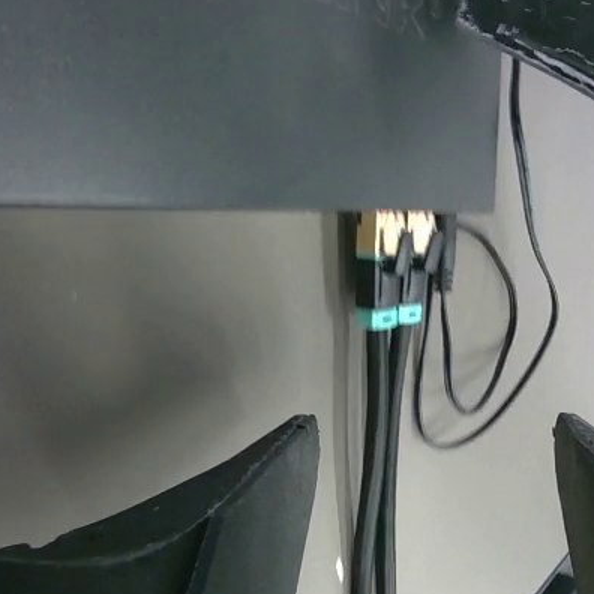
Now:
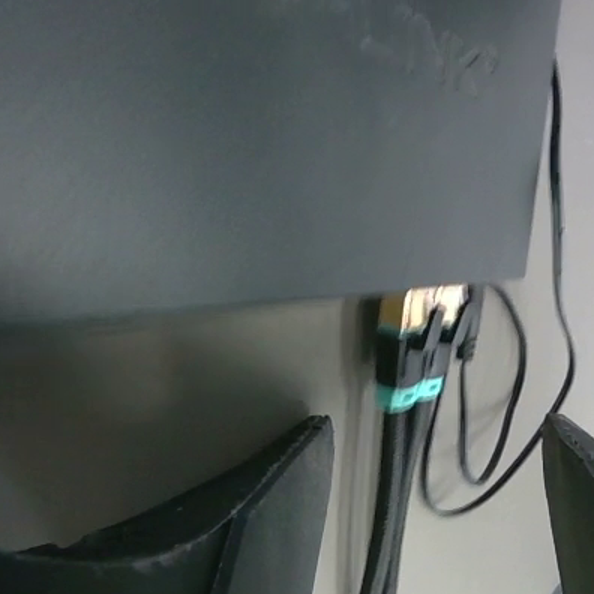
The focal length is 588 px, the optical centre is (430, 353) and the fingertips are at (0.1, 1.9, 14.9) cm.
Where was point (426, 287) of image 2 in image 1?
[391, 210]
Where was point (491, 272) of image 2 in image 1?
[458, 204]
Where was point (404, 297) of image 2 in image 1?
[375, 224]
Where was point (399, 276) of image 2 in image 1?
[361, 194]
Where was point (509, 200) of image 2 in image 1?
[472, 141]
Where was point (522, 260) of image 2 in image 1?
[490, 197]
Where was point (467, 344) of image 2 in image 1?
[443, 275]
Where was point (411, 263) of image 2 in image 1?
[372, 183]
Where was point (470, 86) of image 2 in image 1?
[417, 30]
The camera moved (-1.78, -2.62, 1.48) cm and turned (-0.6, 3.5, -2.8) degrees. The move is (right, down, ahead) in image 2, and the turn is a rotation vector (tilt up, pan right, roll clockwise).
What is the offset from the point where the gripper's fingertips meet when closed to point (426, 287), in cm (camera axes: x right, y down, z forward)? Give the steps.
Match in image 1: (391, 210)
Lens distortion: small
With the camera's turn undone = (391, 210) rotated by (0.6, -3.5, 2.8) degrees = (362, 200)
Parallax in y = 200 - 287 = -87 px
Pixels from centre = 200 - 353 = -153 px
Depth = (focal length * move down - pixels from centre * move ahead) / parallax = (588 * (-2.62) - (-153) * 1.48) / (-87) = (-1540.56 - (-226.44)) / (-87) = -1314.12 / (-87) = 15.1 cm
Right of the camera = (x - centre x) * depth / focal length = (426 - 430) * 15.1 / 588 = -0.1 cm
Down from the camera = (y - centre y) * depth / focal length = (287 - 353) * 15.1 / 588 = -1.7 cm
From the fingertips = (right, down, depth) - fingertips = (-0.1, -1.7, 15.1) - (0.1, 1.9, 14.9) = (-0.2, -3.6, 0.2) cm
Would closing now pinch that exact spot? no
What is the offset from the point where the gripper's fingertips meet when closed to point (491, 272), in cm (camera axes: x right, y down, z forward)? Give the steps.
Match in image 1: (458, 204)
Lens distortion: small
With the camera's turn undone = (458, 204) rotated by (0.6, -3.5, 2.8) degrees = (430, 198)
Parallax in y = 198 - 272 = -74 px
Pixels from centre = 198 - 353 = -155 px
Depth = (focal length * move down - pixels from centre * move ahead) / parallax = (588 * (-2.62) - (-155) * 1.48) / (-74) = (-1540.56 - (-229.4)) / (-74) = -1311.16 / (-74) = 17.7 cm
Right of the camera = (x - centre x) * depth / focal length = (491 - 430) * 17.7 / 588 = 1.8 cm
Down from the camera = (y - centre y) * depth / focal length = (272 - 353) * 17.7 / 588 = -2.4 cm
From the fingertips = (right, down, depth) - fingertips = (1.8, -2.4, 17.7) - (0.1, 1.9, 14.9) = (1.7, -4.3, 2.8) cm
Would closing now pinch that exact spot? no
